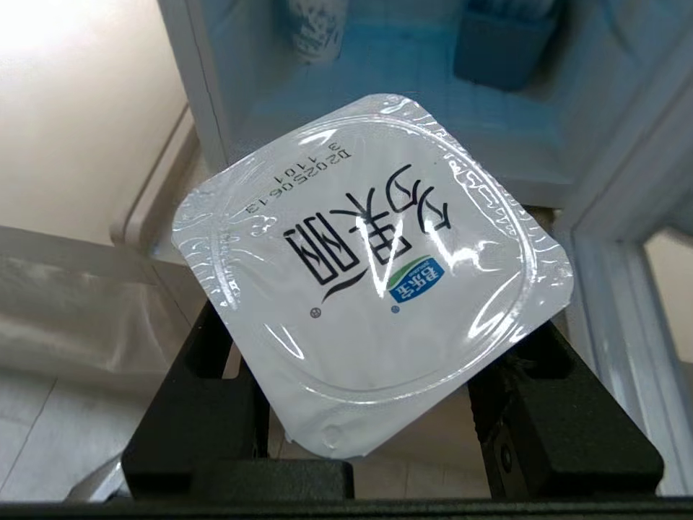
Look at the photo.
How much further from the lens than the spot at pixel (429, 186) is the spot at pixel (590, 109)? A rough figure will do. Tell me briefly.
Looks like 30 centimeters.
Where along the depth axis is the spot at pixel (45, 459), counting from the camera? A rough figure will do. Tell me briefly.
I'd estimate 117 centimeters.
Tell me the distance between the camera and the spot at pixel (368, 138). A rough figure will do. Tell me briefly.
The spot at pixel (368, 138) sits about 10 centimeters away.
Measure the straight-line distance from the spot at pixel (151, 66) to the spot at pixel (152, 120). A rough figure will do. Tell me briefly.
They're about 10 centimeters apart.
